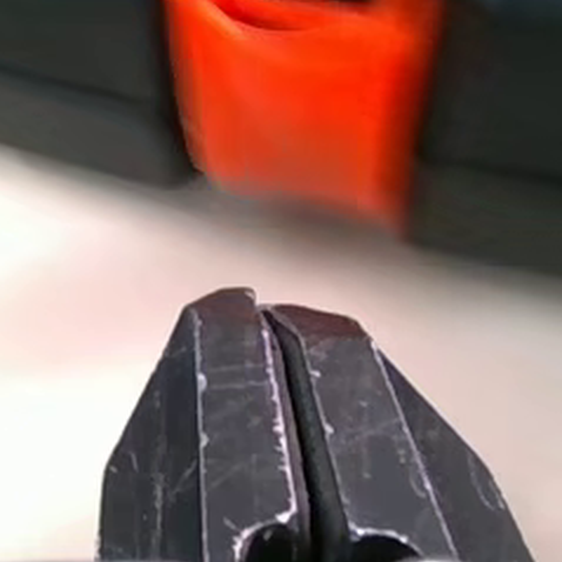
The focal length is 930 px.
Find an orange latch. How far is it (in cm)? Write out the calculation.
Pixel: (297, 85)
Endpoints: (173, 54), (422, 101)
Size in pixels = √((422 - 173)² + (101 - 54)²) = 253 px
True size ≈ 3.3 cm
Depth = focal length × true size / size in pixels = 930 × 3.3 / 253 = 12.1 cm
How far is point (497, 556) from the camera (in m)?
0.06
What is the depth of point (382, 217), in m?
0.13
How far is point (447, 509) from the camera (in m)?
0.07
